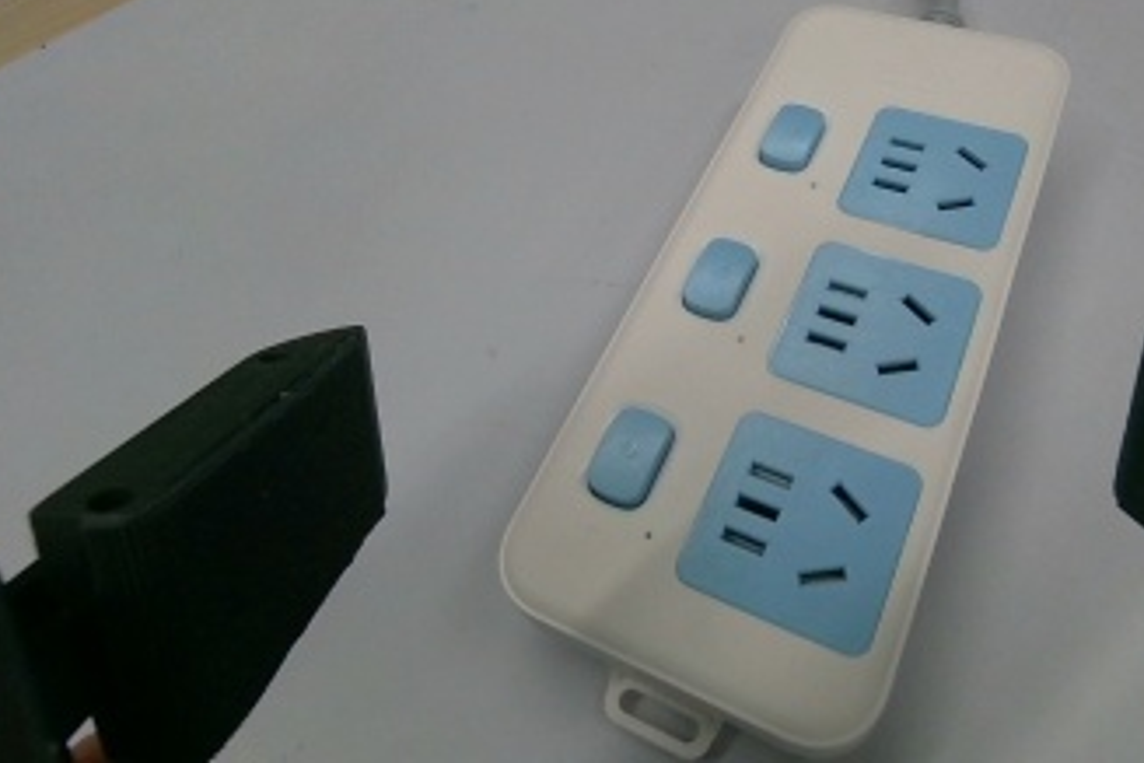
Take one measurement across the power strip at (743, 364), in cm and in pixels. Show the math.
Real size ≈ 7.0 cm
Endpoints: (620, 328), (968, 432)
Apparent size = √((968 − 620)² + (432 − 328)²) = 363 px
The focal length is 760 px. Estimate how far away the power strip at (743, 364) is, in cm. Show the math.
Depth = focal length × real size / apparent size = 760 × 7.0 / 363 = 14.7 cm
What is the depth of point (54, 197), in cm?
23.5
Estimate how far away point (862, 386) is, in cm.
14.3
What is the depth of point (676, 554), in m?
0.131
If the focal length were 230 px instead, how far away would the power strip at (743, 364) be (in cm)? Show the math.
Depth = focal length × real size / apparent size = 230 × 7.0 / 363 = 4.4 cm
